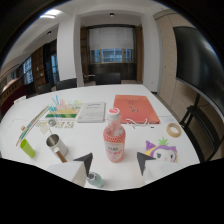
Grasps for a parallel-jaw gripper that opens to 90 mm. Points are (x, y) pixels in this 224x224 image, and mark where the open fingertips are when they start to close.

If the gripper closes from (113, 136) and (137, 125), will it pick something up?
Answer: No

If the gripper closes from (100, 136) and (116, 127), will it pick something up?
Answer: No

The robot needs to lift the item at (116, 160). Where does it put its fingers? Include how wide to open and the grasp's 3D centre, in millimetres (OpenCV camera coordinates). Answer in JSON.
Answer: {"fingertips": [[98, 122], [129, 124]], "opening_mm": 76, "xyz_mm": [4, 28, 210]}

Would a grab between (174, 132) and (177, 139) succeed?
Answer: Yes

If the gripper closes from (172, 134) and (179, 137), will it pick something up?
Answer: No

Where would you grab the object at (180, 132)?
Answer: [[176, 131], [182, 135]]

